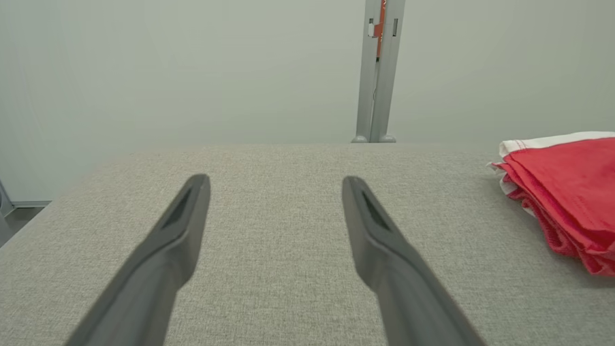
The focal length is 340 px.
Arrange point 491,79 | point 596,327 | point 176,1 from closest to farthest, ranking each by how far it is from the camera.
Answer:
point 596,327 → point 176,1 → point 491,79

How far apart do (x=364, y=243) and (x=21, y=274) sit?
0.328 m

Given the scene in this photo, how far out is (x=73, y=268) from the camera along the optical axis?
26.6 centimetres

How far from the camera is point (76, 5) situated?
2.050 feet

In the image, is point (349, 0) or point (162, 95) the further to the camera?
point (162, 95)

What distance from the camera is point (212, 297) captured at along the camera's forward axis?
0.792 ft

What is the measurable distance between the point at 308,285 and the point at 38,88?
821mm

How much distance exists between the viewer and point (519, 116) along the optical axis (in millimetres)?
816

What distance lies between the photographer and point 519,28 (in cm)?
71.9

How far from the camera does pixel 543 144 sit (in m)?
0.351

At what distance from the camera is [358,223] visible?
0.304 ft

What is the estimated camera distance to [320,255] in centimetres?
27.9

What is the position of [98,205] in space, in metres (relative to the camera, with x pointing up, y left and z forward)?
(-0.037, 0.236, 0.351)

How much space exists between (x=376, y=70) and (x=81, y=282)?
677mm

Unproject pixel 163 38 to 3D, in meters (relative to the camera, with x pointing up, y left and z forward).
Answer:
(0.289, 0.307, 0.675)

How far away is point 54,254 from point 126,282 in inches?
11.93

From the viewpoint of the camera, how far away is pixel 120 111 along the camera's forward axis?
744mm

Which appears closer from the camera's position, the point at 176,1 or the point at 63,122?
the point at 176,1

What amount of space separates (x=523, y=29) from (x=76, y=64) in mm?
957

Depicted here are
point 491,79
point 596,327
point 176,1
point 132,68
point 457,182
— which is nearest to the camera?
point 596,327

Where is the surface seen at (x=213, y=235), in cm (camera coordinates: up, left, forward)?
(-5.7, 8.6, 29.9)

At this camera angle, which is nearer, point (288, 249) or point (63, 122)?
point (288, 249)

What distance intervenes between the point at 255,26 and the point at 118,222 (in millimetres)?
515
